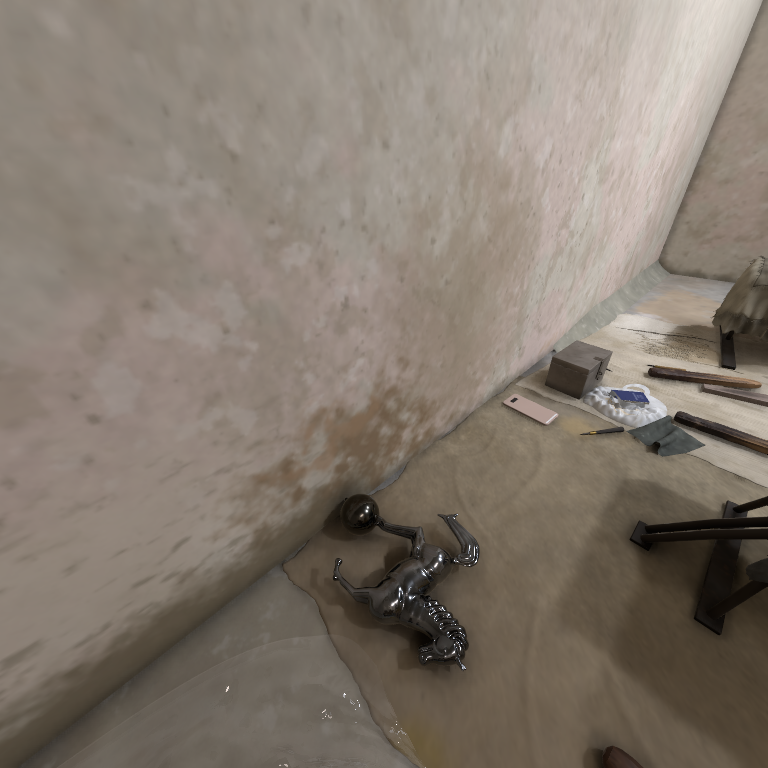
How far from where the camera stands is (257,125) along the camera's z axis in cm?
33.6

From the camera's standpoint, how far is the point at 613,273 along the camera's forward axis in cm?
141.9

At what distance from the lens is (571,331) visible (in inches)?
51.58

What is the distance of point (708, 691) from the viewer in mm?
453

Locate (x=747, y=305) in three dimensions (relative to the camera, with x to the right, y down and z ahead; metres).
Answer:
(1.203, -0.260, 1.075)

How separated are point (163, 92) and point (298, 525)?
24.86 inches

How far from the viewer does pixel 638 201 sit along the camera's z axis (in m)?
1.270

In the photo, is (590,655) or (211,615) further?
(211,615)

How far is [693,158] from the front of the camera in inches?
62.51

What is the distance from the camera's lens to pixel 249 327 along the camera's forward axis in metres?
0.412

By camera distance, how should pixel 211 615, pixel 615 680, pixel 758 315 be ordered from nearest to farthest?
pixel 615 680 → pixel 211 615 → pixel 758 315

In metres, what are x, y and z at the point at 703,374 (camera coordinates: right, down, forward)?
(1.005, -0.030, 1.022)

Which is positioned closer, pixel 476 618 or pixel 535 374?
pixel 476 618

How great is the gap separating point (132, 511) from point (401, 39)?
26.48 inches

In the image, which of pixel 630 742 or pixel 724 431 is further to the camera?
pixel 724 431

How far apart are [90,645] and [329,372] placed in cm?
48.6

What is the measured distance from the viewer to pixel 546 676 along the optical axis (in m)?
0.475

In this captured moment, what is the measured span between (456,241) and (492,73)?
25.0 cm

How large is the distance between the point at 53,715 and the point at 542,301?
1.304m

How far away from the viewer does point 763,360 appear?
1.119 meters

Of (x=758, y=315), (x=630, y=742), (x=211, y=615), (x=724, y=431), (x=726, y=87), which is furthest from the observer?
(x=726, y=87)

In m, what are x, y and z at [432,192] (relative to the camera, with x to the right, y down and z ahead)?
(0.080, -0.314, 0.533)

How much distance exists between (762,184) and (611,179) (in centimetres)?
126.6
